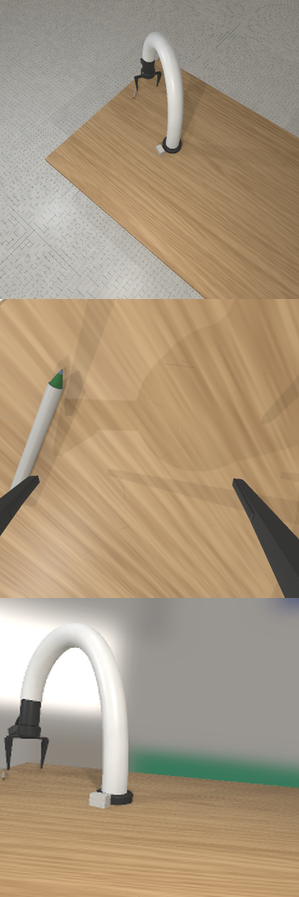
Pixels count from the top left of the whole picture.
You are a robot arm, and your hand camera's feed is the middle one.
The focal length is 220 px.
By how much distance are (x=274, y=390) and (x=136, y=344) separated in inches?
2.92

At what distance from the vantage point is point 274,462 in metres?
0.13

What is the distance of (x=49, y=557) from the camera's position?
0.18 m

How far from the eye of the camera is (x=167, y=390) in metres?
0.12

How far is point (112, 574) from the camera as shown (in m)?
0.19

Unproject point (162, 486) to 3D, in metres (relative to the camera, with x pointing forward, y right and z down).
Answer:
(0.144, 0.009, 0.025)

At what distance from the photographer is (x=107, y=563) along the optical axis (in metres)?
0.18

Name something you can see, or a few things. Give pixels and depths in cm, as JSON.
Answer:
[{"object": "pen", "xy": [39, 428], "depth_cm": 12.1}]

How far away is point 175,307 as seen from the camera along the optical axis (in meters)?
0.10

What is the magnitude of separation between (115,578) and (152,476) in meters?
0.10

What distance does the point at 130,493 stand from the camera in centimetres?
14.8

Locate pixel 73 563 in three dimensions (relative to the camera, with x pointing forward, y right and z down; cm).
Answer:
(18.1, -6.0, 9.0)

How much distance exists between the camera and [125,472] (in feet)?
0.46

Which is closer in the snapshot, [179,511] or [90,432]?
[90,432]

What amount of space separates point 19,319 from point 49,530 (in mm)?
136

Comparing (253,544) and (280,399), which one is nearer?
(280,399)

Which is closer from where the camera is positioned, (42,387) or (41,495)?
(42,387)

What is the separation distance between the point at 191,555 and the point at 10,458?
0.470ft
